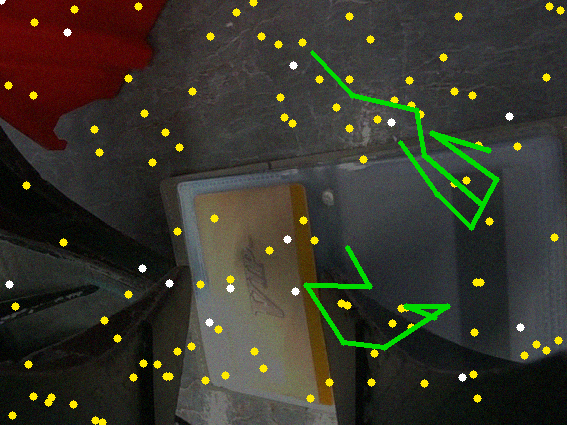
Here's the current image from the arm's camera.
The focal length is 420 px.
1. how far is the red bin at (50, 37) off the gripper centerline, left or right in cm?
Left by 6.6 cm
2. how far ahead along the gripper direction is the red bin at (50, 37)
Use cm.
~5.5 cm
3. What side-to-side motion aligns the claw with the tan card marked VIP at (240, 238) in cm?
Left by 0.5 cm
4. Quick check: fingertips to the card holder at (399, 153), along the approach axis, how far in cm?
~2.2 cm
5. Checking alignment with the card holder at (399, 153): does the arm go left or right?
Right
